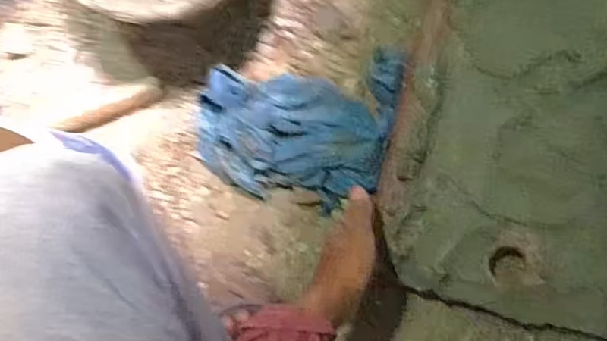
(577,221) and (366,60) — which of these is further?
(366,60)

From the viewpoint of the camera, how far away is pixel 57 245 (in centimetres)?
31.4

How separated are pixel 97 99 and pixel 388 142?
1.197ft

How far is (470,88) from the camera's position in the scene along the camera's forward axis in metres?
0.610

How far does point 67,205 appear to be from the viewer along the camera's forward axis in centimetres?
31.7

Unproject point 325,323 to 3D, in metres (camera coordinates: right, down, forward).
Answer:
(0.019, 0.131, 0.470)

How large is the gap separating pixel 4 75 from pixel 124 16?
10.78 inches

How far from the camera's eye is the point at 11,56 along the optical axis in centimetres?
71.5

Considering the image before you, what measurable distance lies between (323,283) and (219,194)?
0.223 m

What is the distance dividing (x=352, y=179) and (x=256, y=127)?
0.410 ft

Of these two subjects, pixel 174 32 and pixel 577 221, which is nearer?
pixel 577 221

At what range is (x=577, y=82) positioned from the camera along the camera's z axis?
0.621 m

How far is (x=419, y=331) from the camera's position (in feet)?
2.113

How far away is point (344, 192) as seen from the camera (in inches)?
24.93

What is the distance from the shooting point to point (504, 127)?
605 mm

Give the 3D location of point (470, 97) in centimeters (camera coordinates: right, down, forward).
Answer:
(18.5, -8.1, 61.0)

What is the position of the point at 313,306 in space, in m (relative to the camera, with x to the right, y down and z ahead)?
(0.009, 0.119, 0.480)

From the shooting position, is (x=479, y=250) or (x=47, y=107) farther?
(x=47, y=107)

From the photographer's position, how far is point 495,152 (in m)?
0.605

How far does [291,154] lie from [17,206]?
1.197 ft

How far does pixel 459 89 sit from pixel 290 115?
19.2 cm
